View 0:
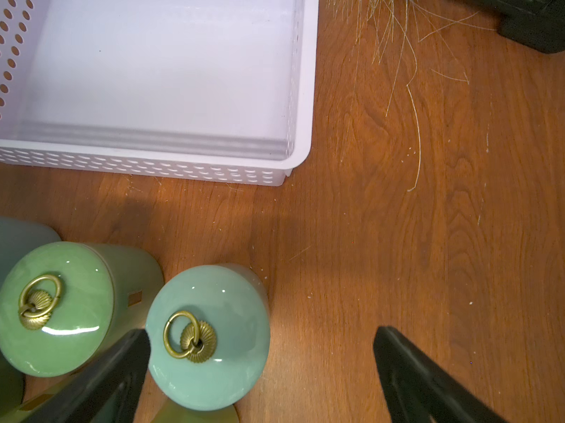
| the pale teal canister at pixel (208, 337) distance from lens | 13.5 cm |
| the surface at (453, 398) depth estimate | 6.8 cm |
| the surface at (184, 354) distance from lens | 13.1 cm |
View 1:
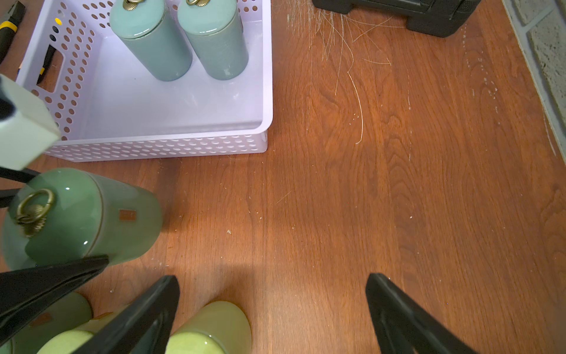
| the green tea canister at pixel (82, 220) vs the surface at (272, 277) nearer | The green tea canister at pixel (82, 220) |
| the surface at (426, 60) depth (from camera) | 30.6 cm |
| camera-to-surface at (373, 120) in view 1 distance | 28.9 cm |
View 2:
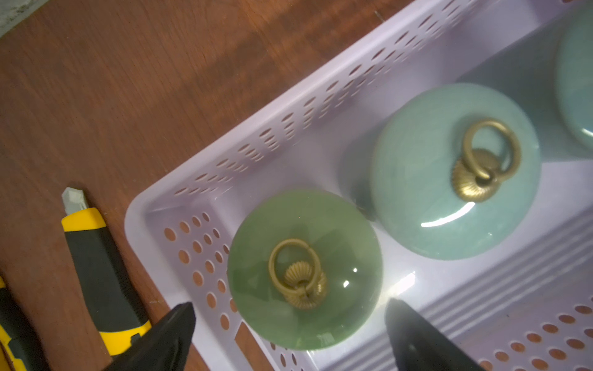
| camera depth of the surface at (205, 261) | 14.7 cm |
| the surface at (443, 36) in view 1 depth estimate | 30.7 cm |
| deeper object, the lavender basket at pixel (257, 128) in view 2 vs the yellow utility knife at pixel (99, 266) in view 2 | The yellow utility knife |
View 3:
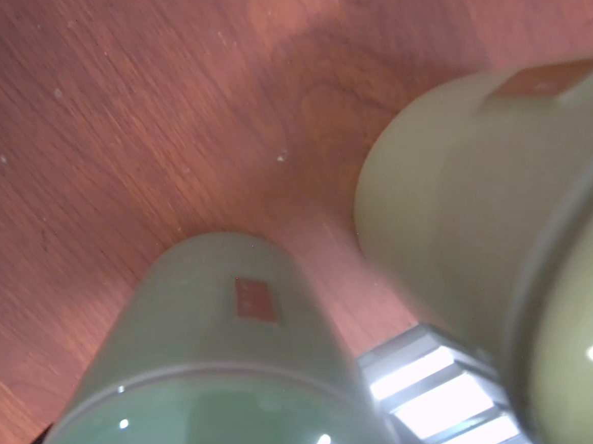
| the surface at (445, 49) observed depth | 12.8 cm |
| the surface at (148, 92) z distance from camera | 11.3 cm |
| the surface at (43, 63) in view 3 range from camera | 10.4 cm |
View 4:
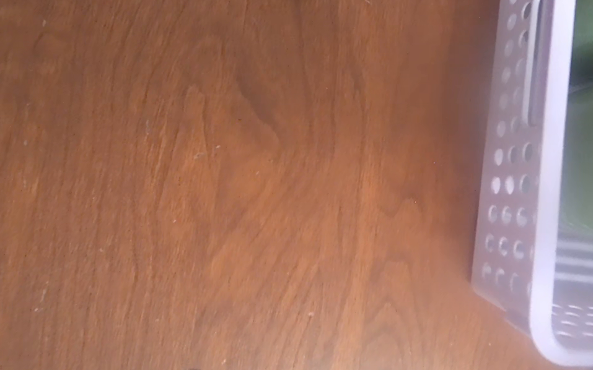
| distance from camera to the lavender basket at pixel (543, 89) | 15.6 cm |
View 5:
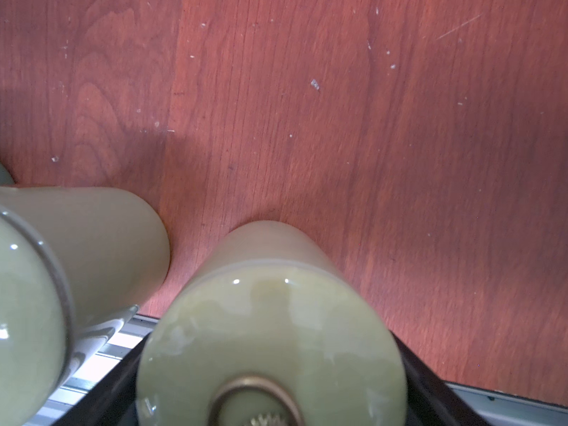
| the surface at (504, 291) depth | 16.0 cm |
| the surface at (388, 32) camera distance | 14.1 cm |
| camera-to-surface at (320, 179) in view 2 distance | 18.8 cm |
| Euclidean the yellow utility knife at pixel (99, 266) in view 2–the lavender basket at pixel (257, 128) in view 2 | 19.6 cm |
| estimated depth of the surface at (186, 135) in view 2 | 19.0 cm |
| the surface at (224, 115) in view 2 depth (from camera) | 18.9 cm |
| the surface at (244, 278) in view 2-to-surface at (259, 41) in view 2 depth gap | 7.8 cm |
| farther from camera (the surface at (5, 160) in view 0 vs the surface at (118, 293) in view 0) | The surface at (5, 160) in view 0 |
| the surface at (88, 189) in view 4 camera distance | 22.3 cm |
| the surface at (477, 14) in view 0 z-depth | 29.0 cm |
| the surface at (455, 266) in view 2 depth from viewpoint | 19.0 cm |
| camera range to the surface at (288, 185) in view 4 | 22.7 cm |
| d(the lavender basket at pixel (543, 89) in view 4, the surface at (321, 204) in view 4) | 12.4 cm |
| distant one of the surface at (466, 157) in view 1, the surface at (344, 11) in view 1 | The surface at (344, 11) in view 1 |
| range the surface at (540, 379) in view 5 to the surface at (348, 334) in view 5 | 20.1 cm |
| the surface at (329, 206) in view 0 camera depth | 24.6 cm |
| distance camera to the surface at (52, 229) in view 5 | 7.8 cm |
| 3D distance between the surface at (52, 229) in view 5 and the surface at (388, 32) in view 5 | 18.5 cm |
